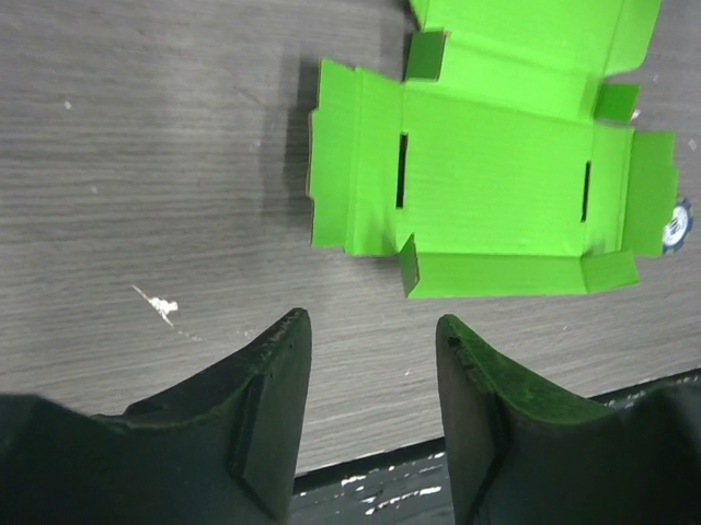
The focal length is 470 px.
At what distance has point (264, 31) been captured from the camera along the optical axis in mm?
191

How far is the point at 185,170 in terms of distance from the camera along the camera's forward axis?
0.193 meters

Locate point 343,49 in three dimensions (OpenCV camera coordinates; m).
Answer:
(-0.003, -0.091, 0.203)

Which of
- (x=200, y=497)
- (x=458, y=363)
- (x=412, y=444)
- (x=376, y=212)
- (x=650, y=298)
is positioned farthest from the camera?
(x=650, y=298)

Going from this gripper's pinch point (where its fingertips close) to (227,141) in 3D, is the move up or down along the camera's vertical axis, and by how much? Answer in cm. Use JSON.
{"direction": "up", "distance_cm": 6.8}

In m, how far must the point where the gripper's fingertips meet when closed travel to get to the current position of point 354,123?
0.093

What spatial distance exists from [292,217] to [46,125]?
0.096 metres

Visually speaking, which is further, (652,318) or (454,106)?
(652,318)

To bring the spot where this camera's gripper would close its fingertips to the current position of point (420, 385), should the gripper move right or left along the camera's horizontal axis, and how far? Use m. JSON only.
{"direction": "right", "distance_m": 0.033}

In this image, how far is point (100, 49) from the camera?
0.173m

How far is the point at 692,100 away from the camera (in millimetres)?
290

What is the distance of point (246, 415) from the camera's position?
0.076 metres

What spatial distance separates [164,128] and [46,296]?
0.257 feet

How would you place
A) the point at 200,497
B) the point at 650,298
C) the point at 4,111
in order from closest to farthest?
the point at 200,497
the point at 4,111
the point at 650,298

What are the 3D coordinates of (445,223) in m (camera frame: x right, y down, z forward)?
(0.047, -0.019, 0.232)

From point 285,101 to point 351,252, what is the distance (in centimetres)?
6.9

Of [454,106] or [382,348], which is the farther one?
[382,348]

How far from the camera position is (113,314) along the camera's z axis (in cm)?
19.6

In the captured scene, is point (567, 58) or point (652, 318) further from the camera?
point (652, 318)

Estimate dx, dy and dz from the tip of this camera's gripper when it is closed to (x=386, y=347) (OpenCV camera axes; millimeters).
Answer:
(12, 26, 100)

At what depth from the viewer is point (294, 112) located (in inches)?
7.97

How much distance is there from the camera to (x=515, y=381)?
3.36 inches

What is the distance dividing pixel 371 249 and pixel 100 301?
113mm

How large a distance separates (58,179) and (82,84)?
1.39 inches

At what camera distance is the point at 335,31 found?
0.658ft

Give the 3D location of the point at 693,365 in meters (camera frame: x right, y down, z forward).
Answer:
(0.280, 0.084, 0.365)

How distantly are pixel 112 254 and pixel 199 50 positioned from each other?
86 mm
